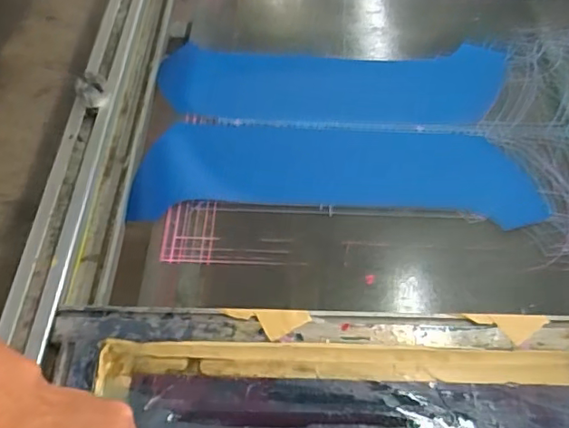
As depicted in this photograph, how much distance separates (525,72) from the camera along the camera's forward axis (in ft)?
2.60

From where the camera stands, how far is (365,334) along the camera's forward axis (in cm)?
53.6

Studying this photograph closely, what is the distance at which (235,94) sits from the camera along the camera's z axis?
754 millimetres

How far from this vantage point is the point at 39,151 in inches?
64.66

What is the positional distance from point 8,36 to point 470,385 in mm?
1946

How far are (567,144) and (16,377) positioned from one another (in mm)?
672

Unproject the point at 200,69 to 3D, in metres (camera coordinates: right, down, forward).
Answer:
(-0.115, -0.199, 0.763)

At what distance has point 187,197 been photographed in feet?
2.17

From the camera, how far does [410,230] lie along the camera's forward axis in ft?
2.10

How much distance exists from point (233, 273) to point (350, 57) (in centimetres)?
39.3

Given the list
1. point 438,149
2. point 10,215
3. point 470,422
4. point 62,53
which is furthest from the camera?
point 62,53

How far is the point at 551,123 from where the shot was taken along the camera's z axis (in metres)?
0.73

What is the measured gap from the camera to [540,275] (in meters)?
0.60

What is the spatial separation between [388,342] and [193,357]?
190mm

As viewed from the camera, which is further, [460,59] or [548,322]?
[460,59]

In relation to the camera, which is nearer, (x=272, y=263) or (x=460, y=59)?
(x=272, y=263)

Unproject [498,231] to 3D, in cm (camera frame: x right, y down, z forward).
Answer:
(24.6, 2.0, 63.7)

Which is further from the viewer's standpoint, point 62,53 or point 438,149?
point 62,53

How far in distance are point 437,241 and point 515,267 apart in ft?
0.29

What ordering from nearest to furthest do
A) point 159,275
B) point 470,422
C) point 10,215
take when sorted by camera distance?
point 470,422, point 159,275, point 10,215

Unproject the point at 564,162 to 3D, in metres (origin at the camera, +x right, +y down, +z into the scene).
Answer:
(0.353, -0.064, 0.699)

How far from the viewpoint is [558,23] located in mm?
847

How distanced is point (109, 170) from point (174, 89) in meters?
0.15
